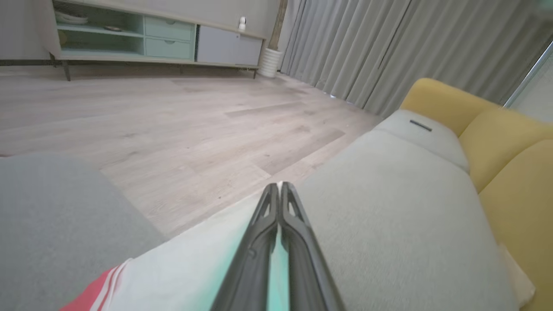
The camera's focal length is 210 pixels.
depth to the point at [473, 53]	2.33 m
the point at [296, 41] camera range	3.44 m
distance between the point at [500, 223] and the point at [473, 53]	2.68 m
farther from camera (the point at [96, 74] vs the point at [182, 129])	The point at [96, 74]
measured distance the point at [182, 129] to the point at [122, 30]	0.97 m
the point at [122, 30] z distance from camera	1.48 m
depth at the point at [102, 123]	1.11 m
